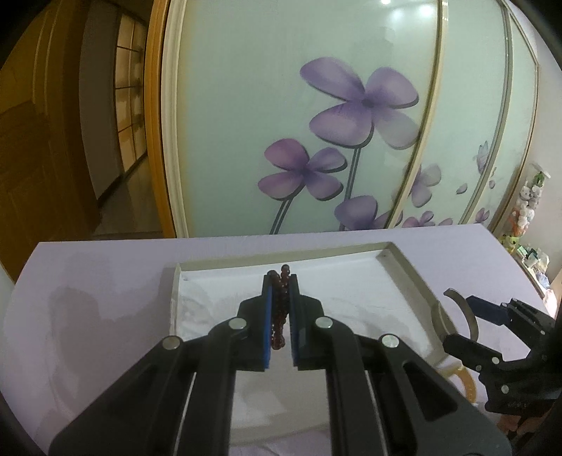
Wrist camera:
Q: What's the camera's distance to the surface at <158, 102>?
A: 39.7 centimeters
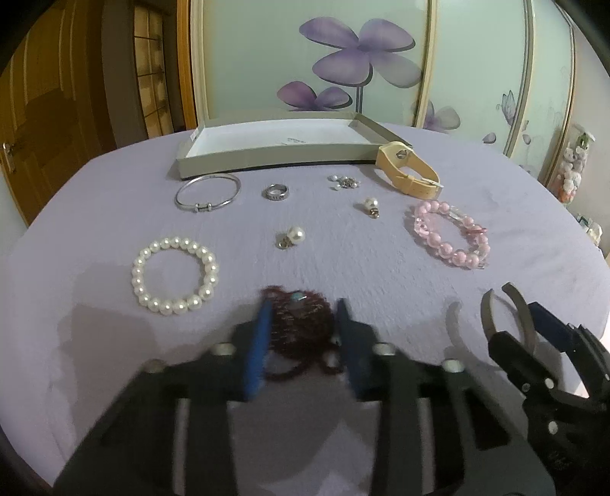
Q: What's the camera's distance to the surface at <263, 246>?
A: 16.7 centimeters
